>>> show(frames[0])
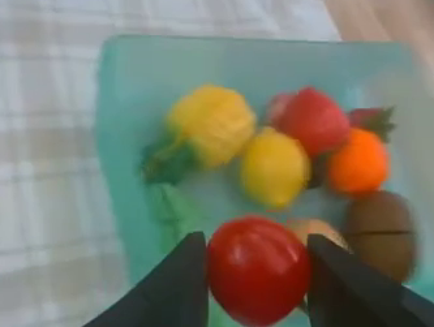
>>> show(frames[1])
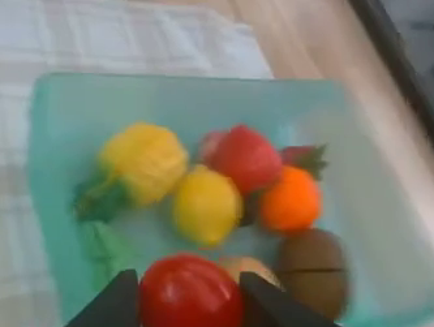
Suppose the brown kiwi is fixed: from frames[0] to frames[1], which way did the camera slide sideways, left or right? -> right
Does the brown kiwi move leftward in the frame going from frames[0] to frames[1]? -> yes
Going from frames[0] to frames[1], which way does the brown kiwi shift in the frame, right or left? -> left
